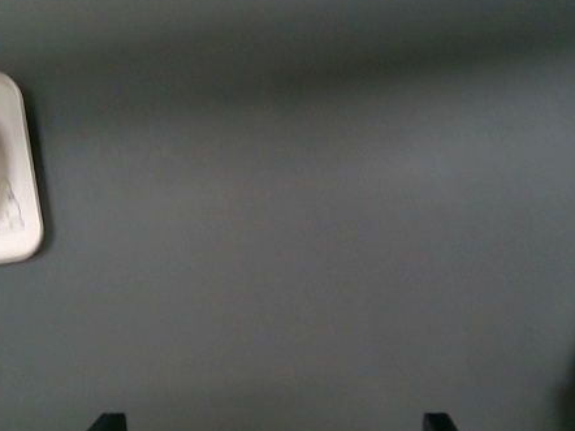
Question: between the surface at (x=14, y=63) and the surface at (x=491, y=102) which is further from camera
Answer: The surface at (x=14, y=63).

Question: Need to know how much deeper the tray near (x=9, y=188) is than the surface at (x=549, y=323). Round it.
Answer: 0.09 meters.

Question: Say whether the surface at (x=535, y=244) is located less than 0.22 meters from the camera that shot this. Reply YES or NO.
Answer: NO.

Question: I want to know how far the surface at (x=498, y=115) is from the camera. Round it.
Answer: 0.54 meters.

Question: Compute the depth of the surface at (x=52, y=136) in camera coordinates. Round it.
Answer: 0.62 meters.

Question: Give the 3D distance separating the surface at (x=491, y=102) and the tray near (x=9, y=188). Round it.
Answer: 0.57 meters.

